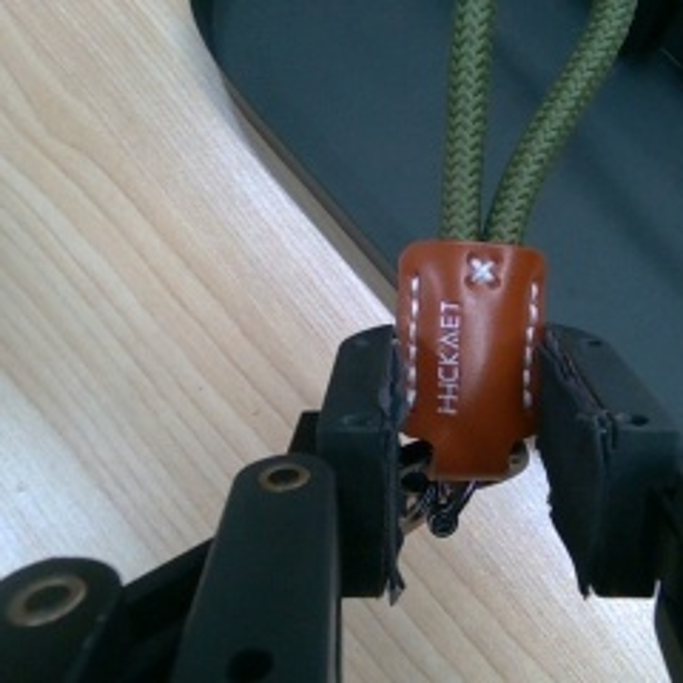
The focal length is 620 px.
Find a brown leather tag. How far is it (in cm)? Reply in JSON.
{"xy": [470, 283], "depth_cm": 8.4}
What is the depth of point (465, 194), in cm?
8.6
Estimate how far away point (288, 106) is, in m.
0.25
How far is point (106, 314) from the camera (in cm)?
23.2
